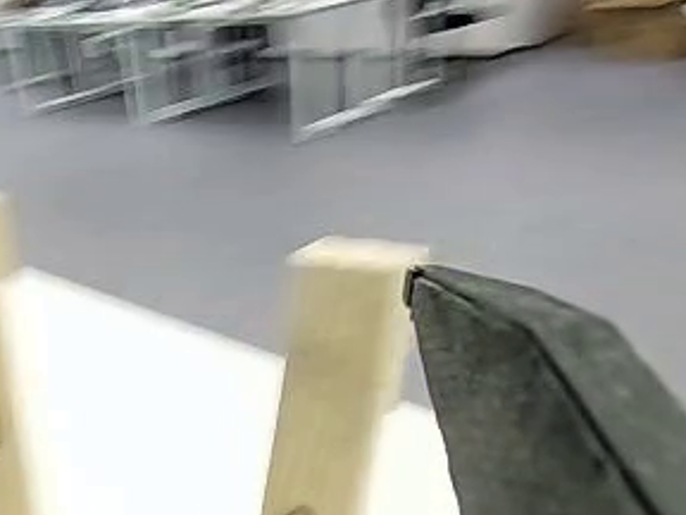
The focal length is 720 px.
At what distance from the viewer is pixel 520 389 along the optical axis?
76 millimetres

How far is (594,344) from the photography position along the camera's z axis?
0.241 ft

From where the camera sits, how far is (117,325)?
0.650m

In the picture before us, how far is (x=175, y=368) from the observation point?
0.588m

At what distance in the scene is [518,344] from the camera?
0.250 feet

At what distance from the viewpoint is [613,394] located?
0.068m
